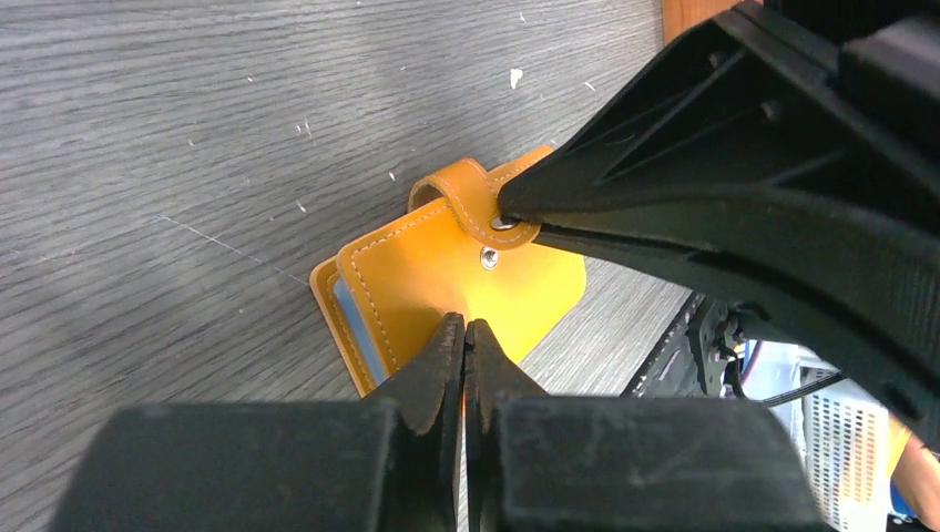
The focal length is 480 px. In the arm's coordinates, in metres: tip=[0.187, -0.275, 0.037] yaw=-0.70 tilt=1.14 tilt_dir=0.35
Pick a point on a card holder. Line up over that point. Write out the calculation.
Card holder: at (448, 261)
Where the gripper would land: (461, 326)
Error right in the picture: about -0.005 m
Error up in the picture: about 0.020 m
Picture right, in the arm's axes = (cos(yaw), sin(yaw)) = (cos(-0.70), sin(-0.70)) = (0.765, -0.644)
Picture up, in the arm's axes = (-sin(yaw), cos(yaw)) = (0.644, 0.765)
Move = error right * picture right + error up * picture up = -0.005 * (0.765, -0.644) + 0.020 * (0.644, 0.765) = (0.009, 0.019) m
New position = tip + move = (0.187, -0.275) + (0.009, 0.019) = (0.196, -0.256) m
Length of the move = sqrt(0.009^2 + 0.019^2) = 0.021 m
Lined up before the move (within 0.02 m)? 0.021 >= 0.02, so no
